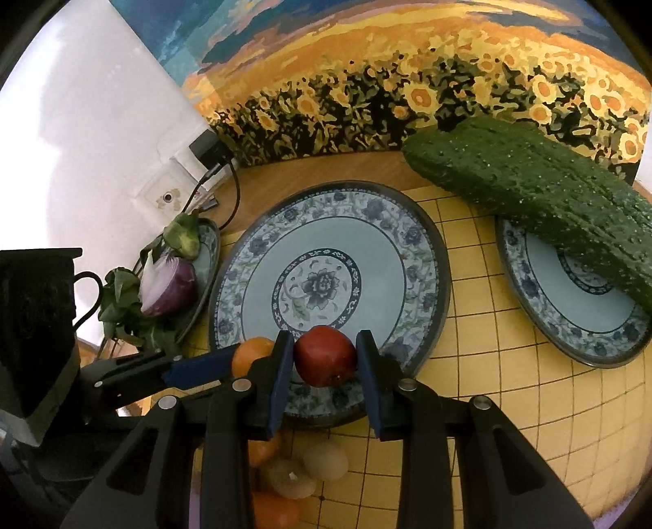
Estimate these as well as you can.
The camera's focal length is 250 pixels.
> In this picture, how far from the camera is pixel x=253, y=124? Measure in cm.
25.9 cm
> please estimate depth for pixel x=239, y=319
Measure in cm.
18.6 cm
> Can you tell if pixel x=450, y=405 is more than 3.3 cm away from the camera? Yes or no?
Yes
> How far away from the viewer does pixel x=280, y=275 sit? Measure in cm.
19.2 cm
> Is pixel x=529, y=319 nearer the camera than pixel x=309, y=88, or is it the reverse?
Pixel x=529, y=319
